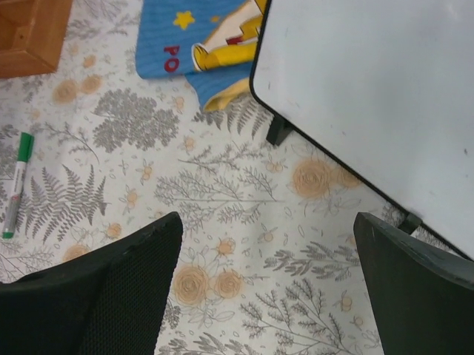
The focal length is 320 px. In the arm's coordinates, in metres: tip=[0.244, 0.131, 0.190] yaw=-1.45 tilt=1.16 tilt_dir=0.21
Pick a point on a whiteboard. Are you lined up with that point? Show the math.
Whiteboard: at (428, 85)
Going straight down, the gripper lands at: (309, 248)
Gap right in the picture ≈ 0.099 m
Gap up in the picture ≈ 0.105 m
Picture right, in the arm's axes = (cos(yaw), sin(yaw)) = (cos(-1.45), sin(-1.45)) = (0.121, -0.993)
Picture up, in the arm's axes = (-sin(yaw), cos(yaw)) = (0.993, 0.121)
Move = gap right · picture right + gap up · picture up = 0.099 · (0.121, -0.993) + 0.105 · (0.993, 0.121) = (0.116, -0.086) m
Goal = tip + move = (0.244, 0.131) + (0.116, -0.086) = (0.360, 0.045) m
Length of the move = √(0.116² + (-0.086)²) = 0.144 m
Lined up (within 0.02 m)? 0.144 ≥ 0.02, so no
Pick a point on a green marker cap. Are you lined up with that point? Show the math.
Green marker cap: at (24, 153)
Going straight down, the gripper lands at: (309, 248)
Gap right in the picture ≈ -0.369 m
Gap up in the picture ≈ 0.127 m
Picture right, in the arm's axes = (cos(yaw), sin(yaw)) = (cos(-1.45), sin(-1.45)) = (0.121, -0.993)
Picture up, in the arm's axes = (-sin(yaw), cos(yaw)) = (0.993, 0.121)
Move = gap right · picture right + gap up · picture up = -0.369 · (0.121, -0.993) + 0.127 · (0.993, 0.121) = (0.081, 0.382) m
Goal = tip + move = (0.244, 0.131) + (0.081, 0.382) = (0.325, 0.513) m
Length of the move = √(0.081² + 0.382²) = 0.390 m
Lined up (within 0.02 m)? 0.390 ≥ 0.02, so no
